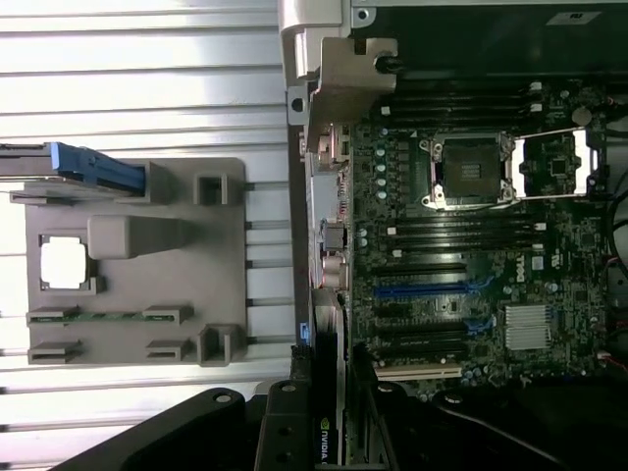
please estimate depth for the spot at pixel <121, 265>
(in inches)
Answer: 15.4in
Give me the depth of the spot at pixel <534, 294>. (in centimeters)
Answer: 39.2cm
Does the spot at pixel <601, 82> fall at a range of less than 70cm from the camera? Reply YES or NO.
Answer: YES
